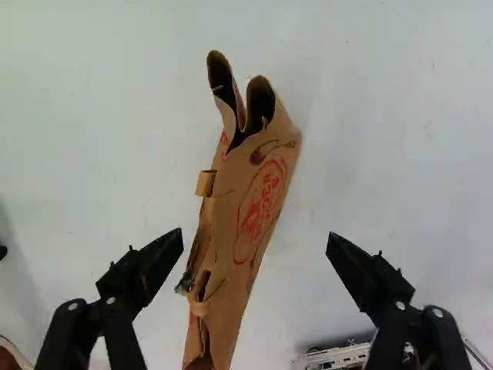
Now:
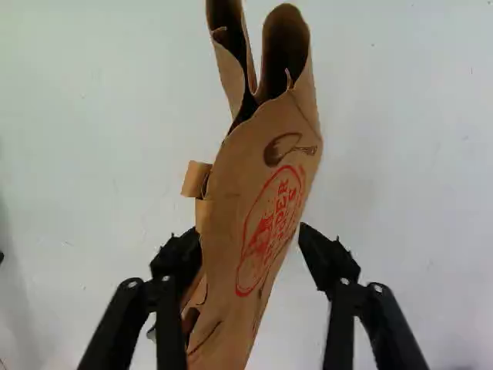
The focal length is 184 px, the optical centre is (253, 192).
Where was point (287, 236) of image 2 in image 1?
[273, 215]
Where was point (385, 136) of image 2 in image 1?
[357, 125]
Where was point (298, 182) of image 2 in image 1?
[280, 171]
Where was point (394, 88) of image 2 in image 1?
[365, 82]
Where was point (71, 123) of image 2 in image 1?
[64, 118]
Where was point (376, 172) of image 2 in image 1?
[349, 157]
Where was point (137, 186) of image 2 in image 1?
[135, 176]
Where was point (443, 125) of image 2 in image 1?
[406, 114]
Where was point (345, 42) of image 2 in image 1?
[323, 38]
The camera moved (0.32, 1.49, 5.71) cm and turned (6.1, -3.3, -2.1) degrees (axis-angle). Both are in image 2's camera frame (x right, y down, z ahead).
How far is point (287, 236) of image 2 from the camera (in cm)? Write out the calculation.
In image 1: (273, 215)
Lens distortion: small
Corrected for the turn = (273, 215) rotated by (-6.1, 3.3, 2.1) degrees = (283, 236)
Shift in x = 283 - 287 = -4 px, too small to triangulate
Estimated depth ≈ 34.8 cm
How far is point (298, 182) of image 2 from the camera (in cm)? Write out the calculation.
In image 1: (280, 171)
Lens distortion: small
Corrected for the turn = (280, 171) rotated by (-6.1, 3.3, 2.1) degrees = (291, 192)
Shift in y = 192 - 182 = 10 px
Pixels from centre = 192 - 192 = 0 px
Depth = (focal length * move down - pixels from centre * move ahead) / shift = (184 * 1.49 - 0 * 5.71) / 10 = (274.16 - 0) / 10 = 274.16 / 10 = 27.4 cm
